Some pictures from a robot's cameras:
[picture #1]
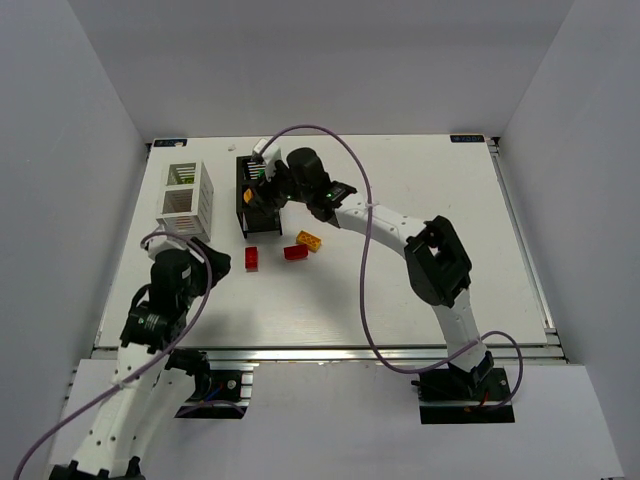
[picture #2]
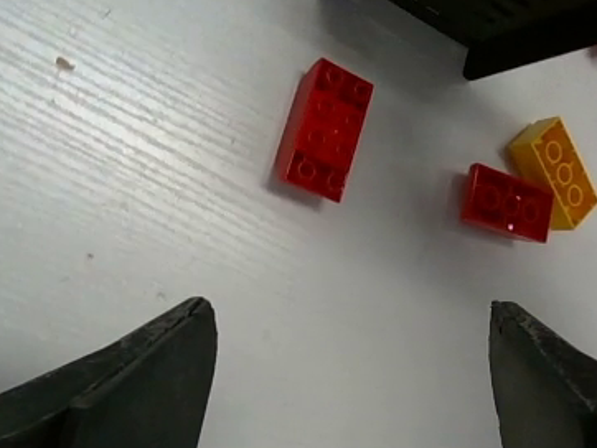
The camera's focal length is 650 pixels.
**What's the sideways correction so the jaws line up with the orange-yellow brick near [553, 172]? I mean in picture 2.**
Right: 4 in.

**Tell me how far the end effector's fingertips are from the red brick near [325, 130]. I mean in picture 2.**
7 in.

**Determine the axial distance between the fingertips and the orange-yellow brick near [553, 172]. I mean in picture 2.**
8 in.

